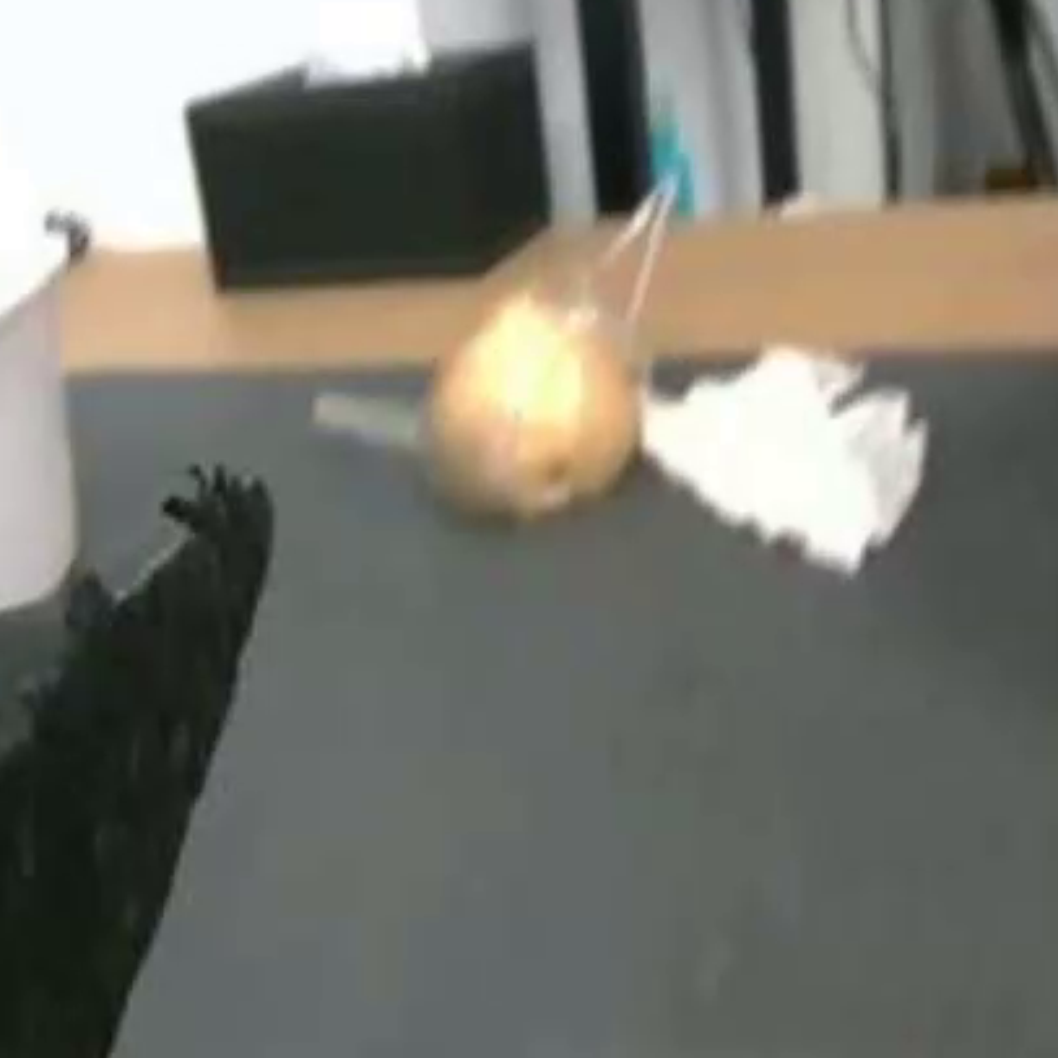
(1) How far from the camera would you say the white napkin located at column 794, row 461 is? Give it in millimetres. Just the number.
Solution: 480
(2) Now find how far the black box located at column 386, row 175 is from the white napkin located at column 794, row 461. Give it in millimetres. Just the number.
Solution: 410
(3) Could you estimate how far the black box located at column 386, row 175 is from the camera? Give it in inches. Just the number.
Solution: 31.0
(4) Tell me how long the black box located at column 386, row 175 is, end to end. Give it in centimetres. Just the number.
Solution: 22.2
